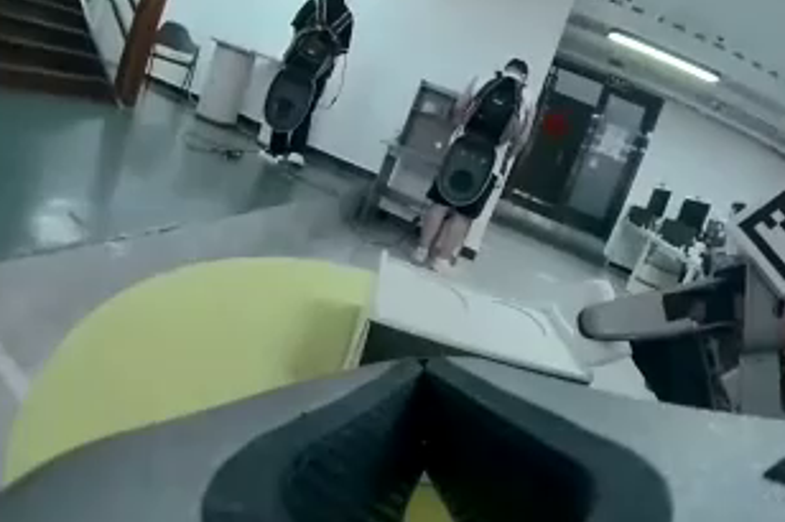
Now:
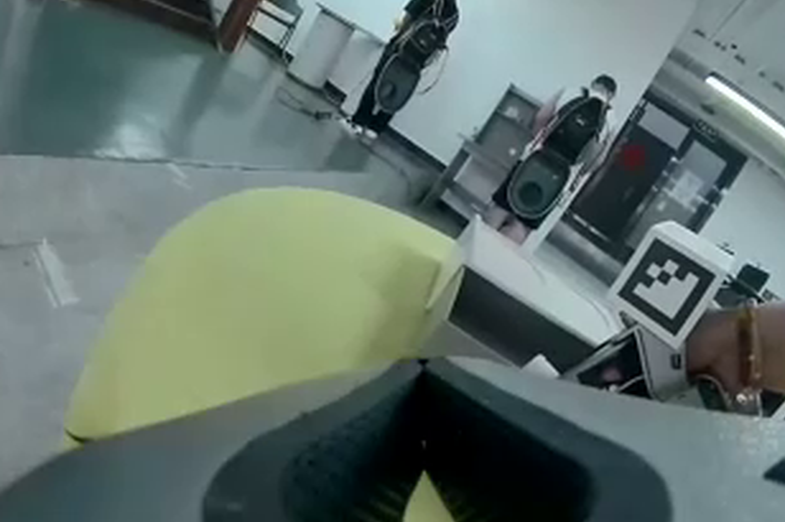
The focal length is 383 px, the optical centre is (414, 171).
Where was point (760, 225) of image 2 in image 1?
[690, 158]
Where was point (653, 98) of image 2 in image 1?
[562, 63]
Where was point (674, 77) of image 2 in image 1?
[577, 40]
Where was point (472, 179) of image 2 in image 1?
[405, 181]
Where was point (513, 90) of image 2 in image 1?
[426, 86]
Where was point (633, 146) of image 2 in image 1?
[554, 113]
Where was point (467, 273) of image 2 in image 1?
[373, 328]
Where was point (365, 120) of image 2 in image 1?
[284, 147]
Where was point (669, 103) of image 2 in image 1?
[578, 64]
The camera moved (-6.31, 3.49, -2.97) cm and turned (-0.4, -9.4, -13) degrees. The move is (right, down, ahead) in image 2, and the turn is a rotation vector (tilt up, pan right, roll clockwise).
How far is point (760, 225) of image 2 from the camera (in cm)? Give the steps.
In image 1: (690, 158)
Lens distortion: too large to triangulate
Depth ≈ 439.8 cm
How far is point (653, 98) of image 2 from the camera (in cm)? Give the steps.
In image 1: (562, 63)
Lens distortion: too large to triangulate
Depth ≈ 510.5 cm
